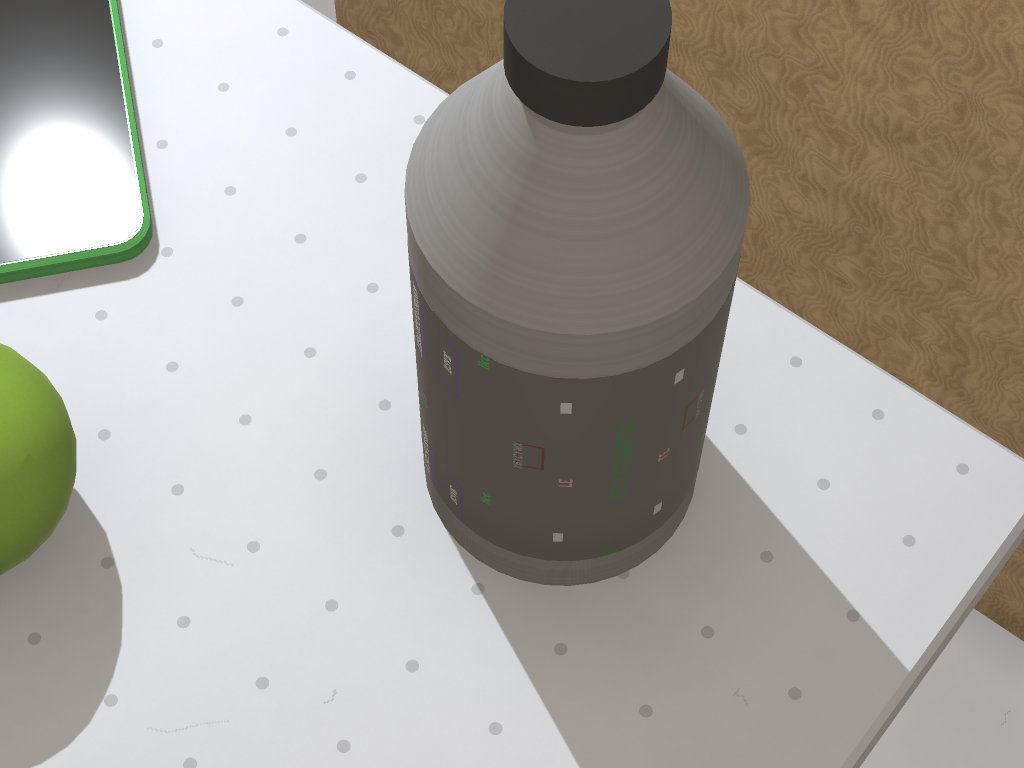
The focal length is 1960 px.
- For this image, determine the depth of the bottle at <571, 290>. Roughly is fine.
- 37 centimetres
- Farther one, the spot at <437, 170> or the spot at <543, 578>?
- the spot at <543, 578>
- The spot at <620, 334> is how far from the camera? Roughly is fine.
- 38 centimetres
- Looking at this photo, is the spot at <588, 55> farther from the camera than the spot at <754, 400>?
- no
